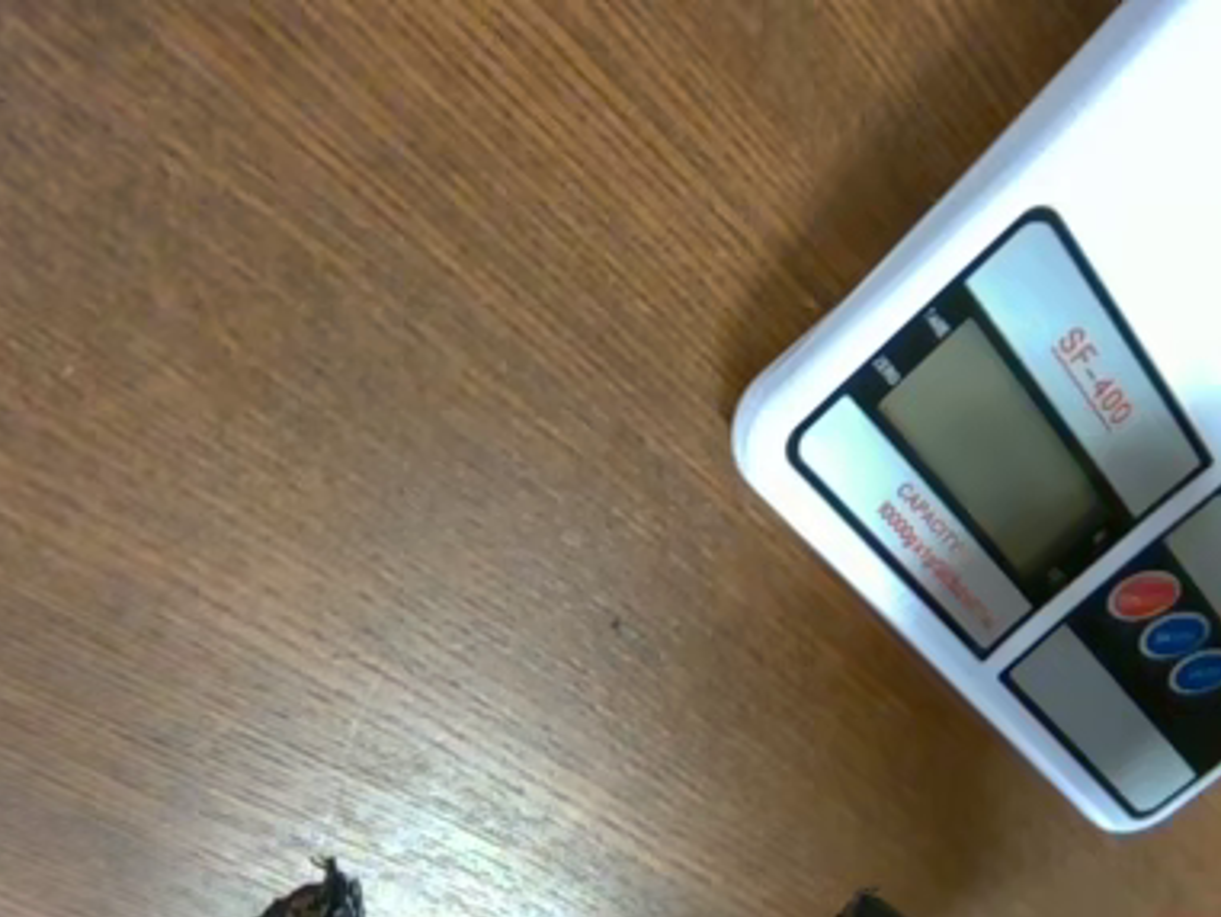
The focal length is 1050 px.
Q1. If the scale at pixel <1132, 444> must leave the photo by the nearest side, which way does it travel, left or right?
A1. right

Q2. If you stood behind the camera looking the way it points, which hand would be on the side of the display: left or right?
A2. right

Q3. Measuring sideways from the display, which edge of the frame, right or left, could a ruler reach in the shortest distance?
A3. right

